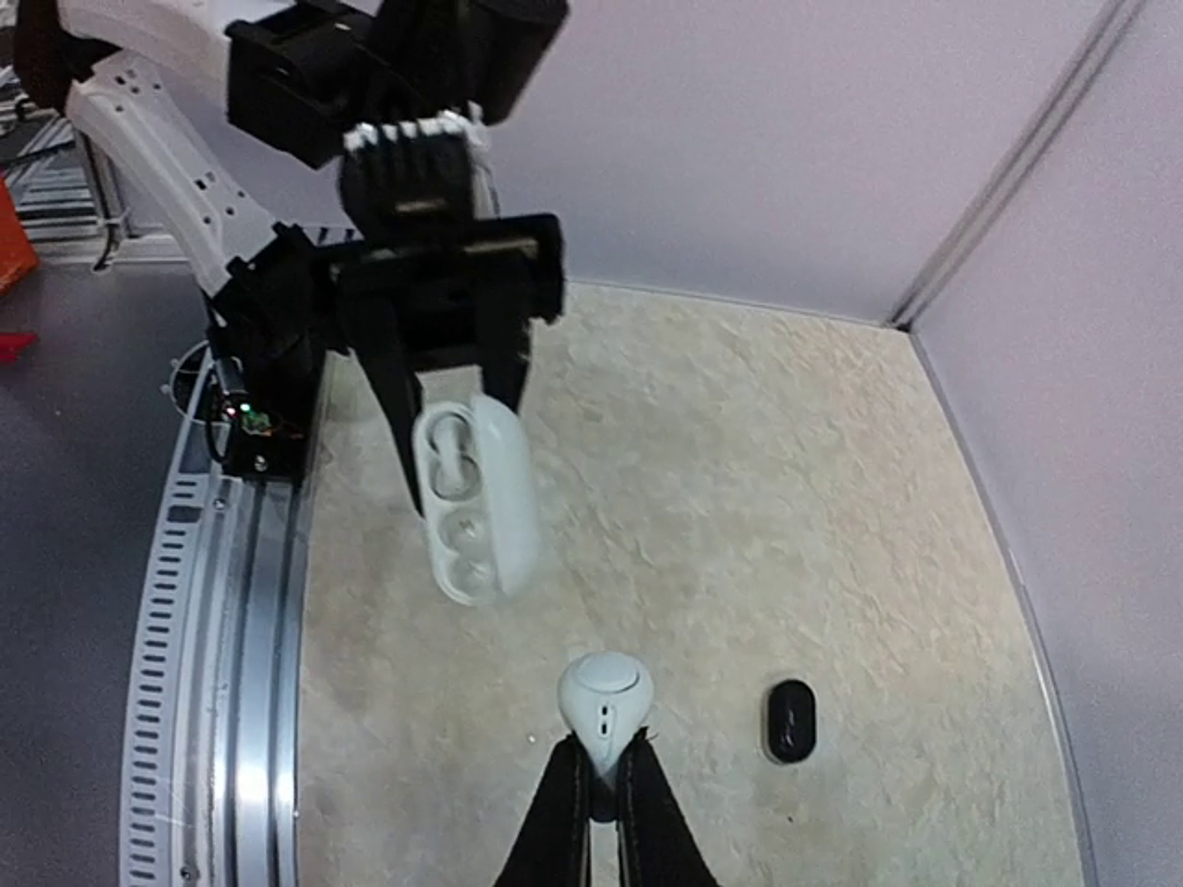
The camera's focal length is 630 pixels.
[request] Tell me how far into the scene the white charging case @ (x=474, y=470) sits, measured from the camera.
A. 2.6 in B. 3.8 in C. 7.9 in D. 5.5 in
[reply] C. 7.9 in
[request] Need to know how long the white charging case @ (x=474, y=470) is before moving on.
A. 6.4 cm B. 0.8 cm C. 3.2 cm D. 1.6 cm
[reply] A. 6.4 cm
